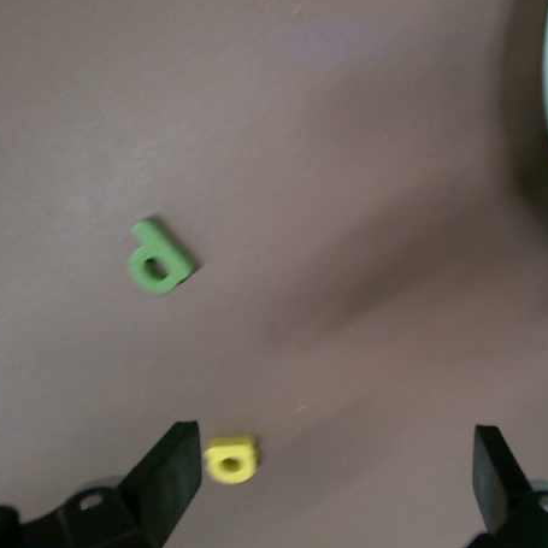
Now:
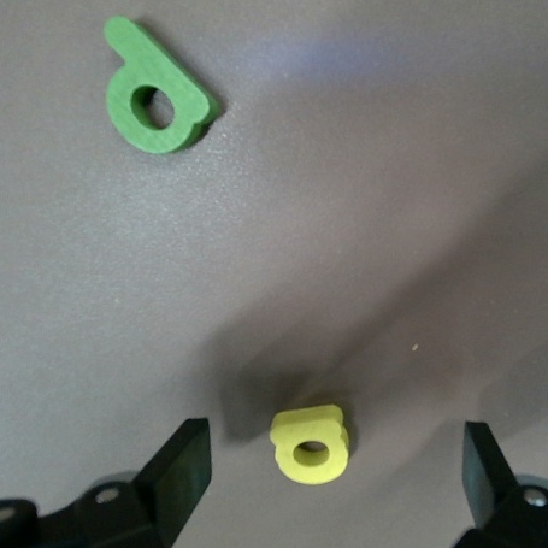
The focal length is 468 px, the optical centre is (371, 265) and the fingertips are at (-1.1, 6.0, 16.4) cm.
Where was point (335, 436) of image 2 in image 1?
[247, 456]
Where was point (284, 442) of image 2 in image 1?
[215, 457]
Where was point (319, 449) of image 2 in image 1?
[237, 462]
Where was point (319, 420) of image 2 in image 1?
[239, 445]
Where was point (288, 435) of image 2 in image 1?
[218, 453]
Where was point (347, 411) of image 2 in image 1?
[258, 440]
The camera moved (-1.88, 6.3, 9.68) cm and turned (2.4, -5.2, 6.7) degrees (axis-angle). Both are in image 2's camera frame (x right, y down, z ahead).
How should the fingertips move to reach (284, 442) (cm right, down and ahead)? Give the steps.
Match in image 1: (215, 457)
Lens distortion: small
With the camera's turn undone = (215, 457) rotated by (-2.4, 5.2, -6.7) degrees = (283, 490)
Shift in y = 490 - 442 = 48 px
Pixels from centre = 490 - 265 = 225 px
Depth = (focal length · move down - pixels from centre · move ahead) / shift = (468 · 6.3 - 225 · 9.68) / 48 = (2948.4 - 2178) / 48 = 770.4 / 48 = 16.1 cm
Right of the camera = (x - centre x) · depth / focal length = (284 - 371) · 16.1 / 468 = -3.0 cm
Down from the camera = (y - centre y) · depth / focal length = (442 - 265) · 16.1 / 468 = 6.1 cm
From the fingertips = (right, down, depth) - fingertips = (-3.0, 6.1, 16.1) - (-1.1, 6.0, 16.4) = (-1.9, 0.1, -0.3) cm
Between the fingers? yes
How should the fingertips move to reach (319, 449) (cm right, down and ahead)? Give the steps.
Match in image 1: (237, 462)
Lens distortion: small
With the camera's turn undone = (237, 462) rotated by (-2.4, 5.2, -6.7) degrees = (305, 493)
Shift in y = 493 - 449 = 44 px
Pixels from centre = 493 - 265 = 228 px
Depth = (focal length · move down - pixels from centre · move ahead) / shift = (468 · 6.3 - 228 · 9.68) / 44 = (2948.4 - 2207.04) / 44 = 741.36 / 44 = 16.8 cm
Right of the camera = (x - centre x) · depth / focal length = (319 - 371) · 16.8 / 468 = -1.9 cm
Down from the camera = (y - centre y) · depth / focal length = (449 - 265) · 16.8 / 468 = 6.6 cm
From the fingertips = (right, down, depth) - fingertips = (-1.9, 6.6, 16.8) - (-1.1, 6.0, 16.4) = (-0.8, 0.6, 0.4) cm
Between the fingers? yes
